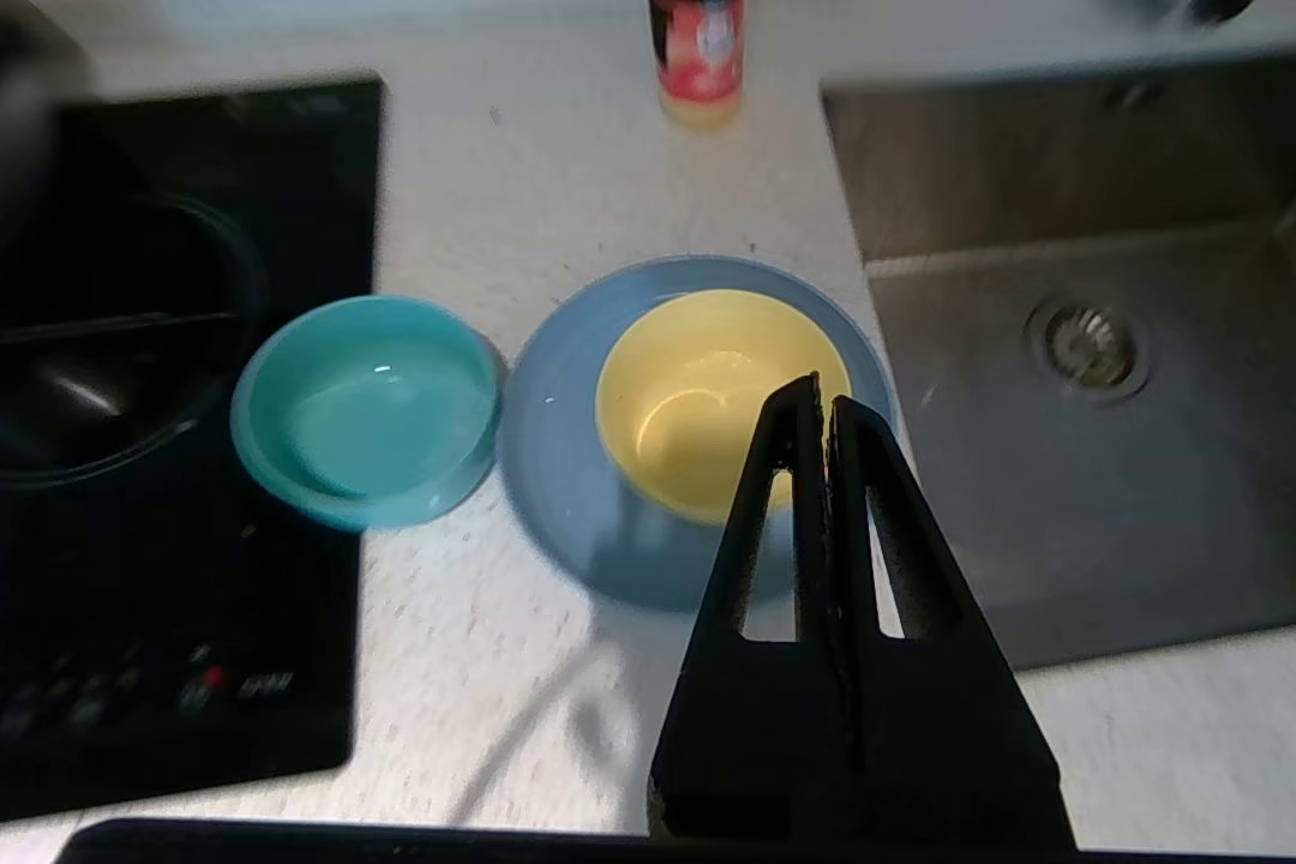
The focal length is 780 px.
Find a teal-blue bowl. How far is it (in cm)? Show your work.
Location: (369, 385)
Edges: (365, 297), (365, 528)
Apparent size = 528 - 297 = 231 px
True size ~ 11.8 cm
Depth = focal length * true size / apparent size = 780 * 11.8 / 231 = 39.8 cm
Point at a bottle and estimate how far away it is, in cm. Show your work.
Location: (694, 49)
Edges: (657, 64), (742, 64)
Apparent size = 742 - 657 = 85 px
True size ~ 5.4 cm
Depth = focal length * true size / apparent size = 780 * 5.4 / 85 = 49.6 cm
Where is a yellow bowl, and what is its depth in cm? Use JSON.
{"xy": [720, 346], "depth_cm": 42.1}
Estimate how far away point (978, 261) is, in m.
0.742
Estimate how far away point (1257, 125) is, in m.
0.649
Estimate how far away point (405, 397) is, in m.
0.411
